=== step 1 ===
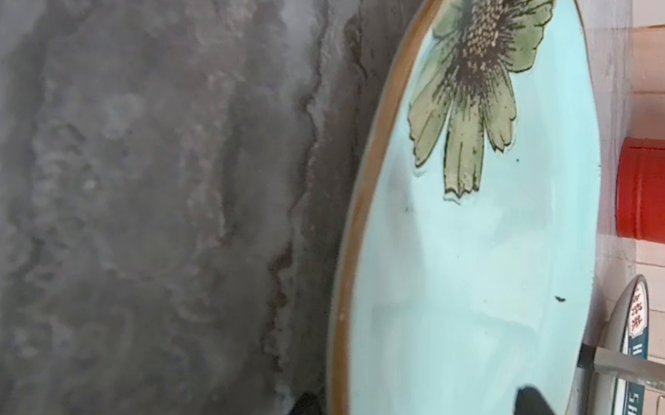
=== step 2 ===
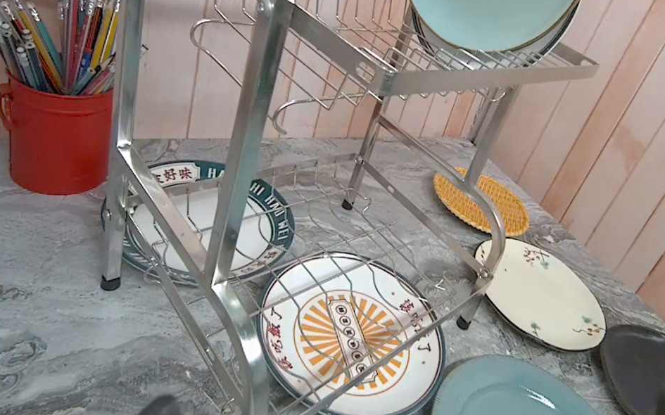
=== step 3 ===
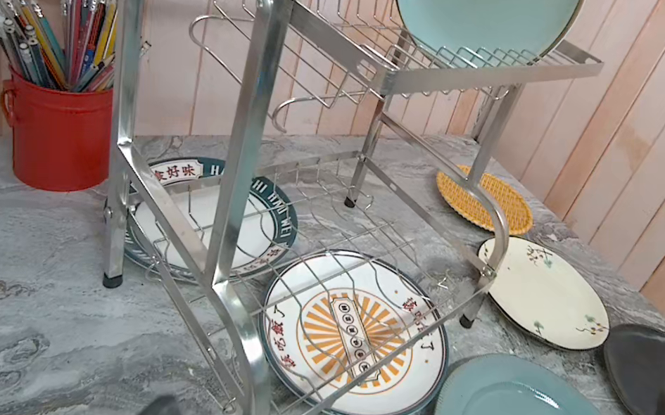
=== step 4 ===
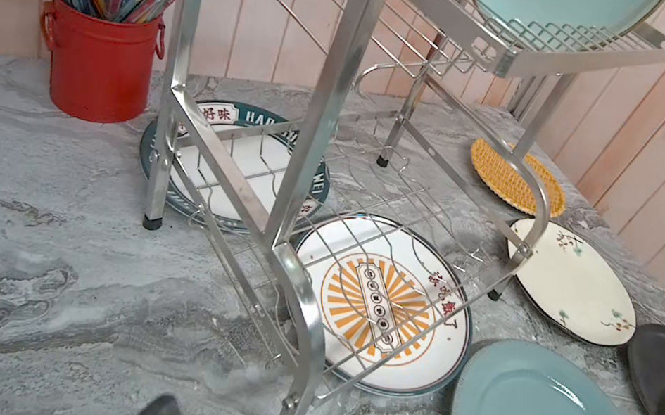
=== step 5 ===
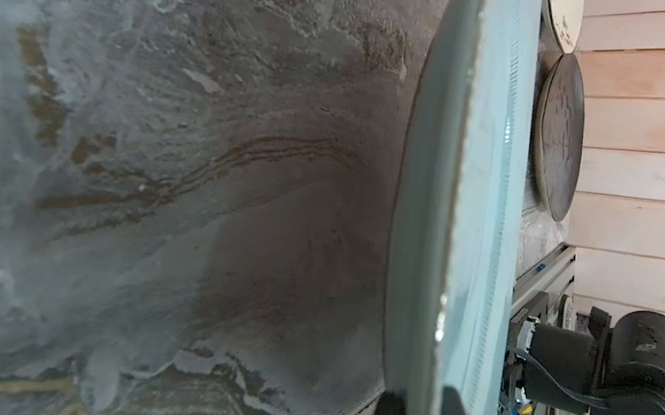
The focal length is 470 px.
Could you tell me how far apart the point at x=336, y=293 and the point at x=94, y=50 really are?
12.1 cm
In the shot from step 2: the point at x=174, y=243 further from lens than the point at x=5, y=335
no
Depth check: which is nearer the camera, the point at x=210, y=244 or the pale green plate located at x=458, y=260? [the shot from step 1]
the point at x=210, y=244
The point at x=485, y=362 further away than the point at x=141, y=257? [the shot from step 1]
yes
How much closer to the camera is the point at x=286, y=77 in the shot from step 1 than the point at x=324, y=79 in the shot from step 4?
14.4 cm
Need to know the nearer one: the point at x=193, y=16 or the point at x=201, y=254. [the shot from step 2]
the point at x=201, y=254
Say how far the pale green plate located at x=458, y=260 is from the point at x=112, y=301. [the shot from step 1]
10.2 cm
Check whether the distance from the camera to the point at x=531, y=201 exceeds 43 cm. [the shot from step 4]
yes
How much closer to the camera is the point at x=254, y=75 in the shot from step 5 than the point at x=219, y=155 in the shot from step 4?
19.7 cm
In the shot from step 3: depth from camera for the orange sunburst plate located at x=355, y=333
51.9 cm
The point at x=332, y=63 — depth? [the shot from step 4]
23.6 cm
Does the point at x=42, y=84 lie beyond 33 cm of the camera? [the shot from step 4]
yes
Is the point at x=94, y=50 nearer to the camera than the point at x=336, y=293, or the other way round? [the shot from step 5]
the point at x=94, y=50
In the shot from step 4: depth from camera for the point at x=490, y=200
69.9 cm
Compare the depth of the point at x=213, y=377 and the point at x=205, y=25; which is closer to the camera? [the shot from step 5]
the point at x=205, y=25
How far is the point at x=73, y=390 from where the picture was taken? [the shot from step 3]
42.3 cm
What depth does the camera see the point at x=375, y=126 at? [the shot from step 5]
20.6 cm
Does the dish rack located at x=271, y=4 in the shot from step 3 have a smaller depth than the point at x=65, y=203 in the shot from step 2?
yes
